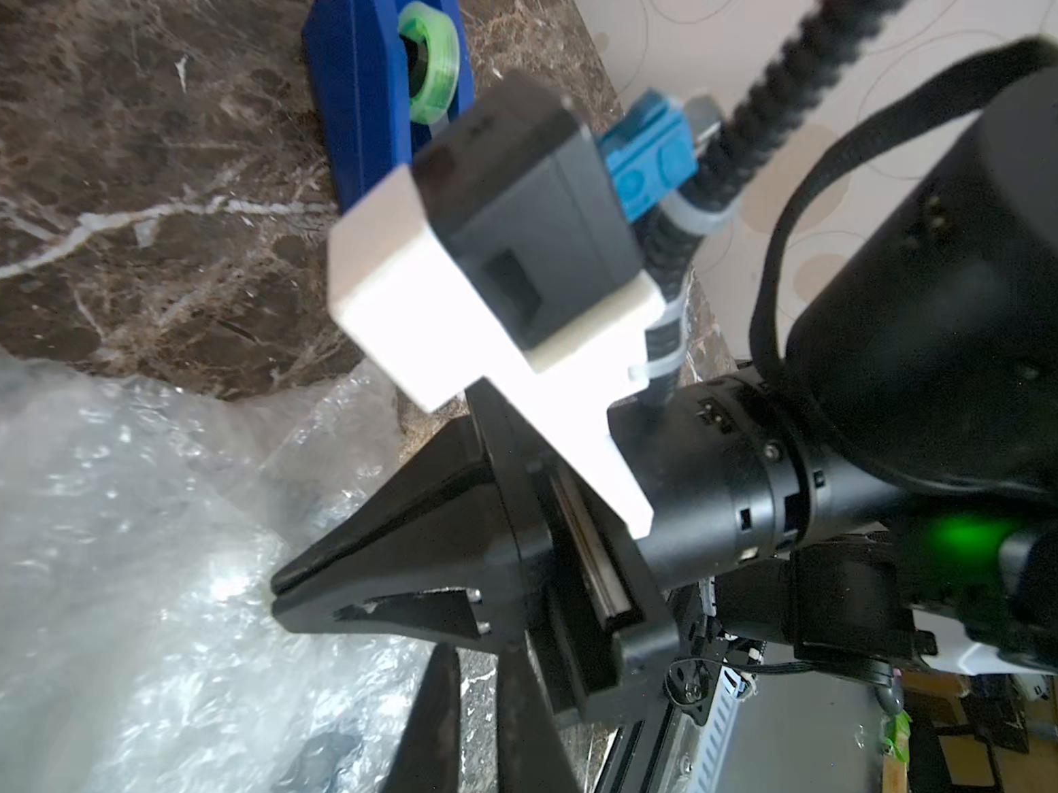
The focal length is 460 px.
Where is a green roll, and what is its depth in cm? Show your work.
Location: (428, 64)
Edges: (408, 65), (460, 58)
Apparent size = sqrt((460 - 408)**2 + (65 - 58)**2) = 52 px
Real size ~ 2.4 cm
Depth = focal length * real size / apparent size = 460 * 2.4 / 52 = 21.2 cm
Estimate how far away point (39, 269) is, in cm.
16.7
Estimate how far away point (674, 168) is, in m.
0.067
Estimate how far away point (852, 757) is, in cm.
57.4
